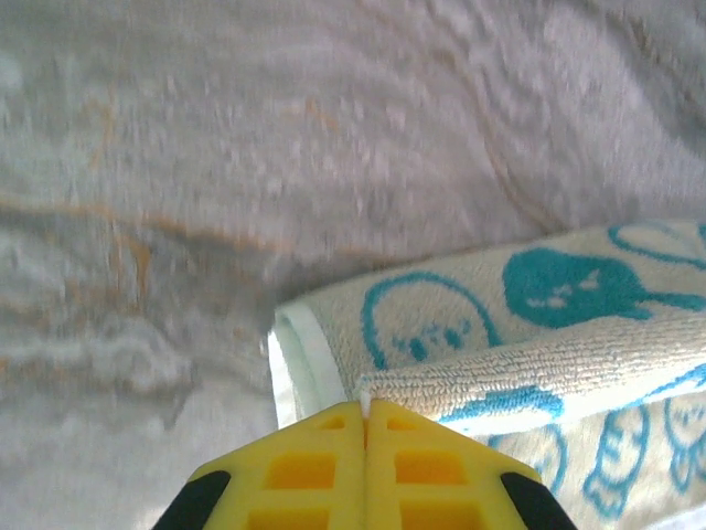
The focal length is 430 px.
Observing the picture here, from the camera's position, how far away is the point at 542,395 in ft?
0.38

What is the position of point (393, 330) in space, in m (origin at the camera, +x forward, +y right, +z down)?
(0.132, 0.011, 0.020)

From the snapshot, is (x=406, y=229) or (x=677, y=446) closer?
(x=406, y=229)

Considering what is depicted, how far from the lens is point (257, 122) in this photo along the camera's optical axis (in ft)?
0.49

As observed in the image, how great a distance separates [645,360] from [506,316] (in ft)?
0.15

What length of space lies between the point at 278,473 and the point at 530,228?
16.3 cm

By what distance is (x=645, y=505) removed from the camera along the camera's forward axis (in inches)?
8.94

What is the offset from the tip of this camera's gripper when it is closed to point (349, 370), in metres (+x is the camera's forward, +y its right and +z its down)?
(0.027, -0.004, -0.006)

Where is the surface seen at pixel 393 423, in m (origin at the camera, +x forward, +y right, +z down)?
(0.081, 0.007, 0.029)

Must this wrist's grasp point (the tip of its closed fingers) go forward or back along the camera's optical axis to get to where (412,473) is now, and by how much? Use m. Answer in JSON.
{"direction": "back", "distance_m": 0.021}

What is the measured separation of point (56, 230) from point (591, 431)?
238mm

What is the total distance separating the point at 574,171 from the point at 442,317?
11.7cm

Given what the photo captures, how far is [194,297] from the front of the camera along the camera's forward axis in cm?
14.3

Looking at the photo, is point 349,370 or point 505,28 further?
point 505,28

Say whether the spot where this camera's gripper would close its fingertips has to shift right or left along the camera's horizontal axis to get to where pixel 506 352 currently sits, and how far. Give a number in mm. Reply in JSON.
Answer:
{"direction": "right", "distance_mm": 39}

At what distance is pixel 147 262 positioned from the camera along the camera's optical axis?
0.451ft

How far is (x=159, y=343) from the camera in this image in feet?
0.46

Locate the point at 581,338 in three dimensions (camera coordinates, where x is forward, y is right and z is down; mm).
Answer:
(129, 67, 22)

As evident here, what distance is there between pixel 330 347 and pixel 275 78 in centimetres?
9.5

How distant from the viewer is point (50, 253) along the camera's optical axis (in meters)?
0.13

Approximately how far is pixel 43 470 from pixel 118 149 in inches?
3.92

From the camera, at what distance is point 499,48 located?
0.19 meters

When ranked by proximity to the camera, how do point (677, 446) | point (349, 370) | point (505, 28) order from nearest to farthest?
point (349, 370) < point (505, 28) < point (677, 446)

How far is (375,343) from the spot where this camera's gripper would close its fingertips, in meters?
0.04

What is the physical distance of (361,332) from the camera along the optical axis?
13.0 centimetres

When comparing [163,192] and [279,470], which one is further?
[163,192]

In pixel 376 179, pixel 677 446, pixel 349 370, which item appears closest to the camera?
pixel 349 370
